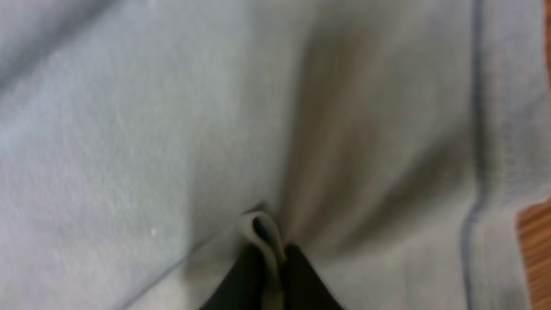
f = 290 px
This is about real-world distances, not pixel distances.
straight-line distance point column 355, row 25 to point column 358, row 251: 6.6 cm.
distance from camera to point column 47, row 142: 9.1 cm.
point column 308, row 105 distance to camera: 8.0 cm.
point column 444, row 41 z-depth: 7.2 cm.
depth reading for point column 133, row 199: 9.1 cm.
viewer distance to point column 400, row 180: 8.3 cm.
sensor-to-point column 355, row 25 distance: 7.3 cm.
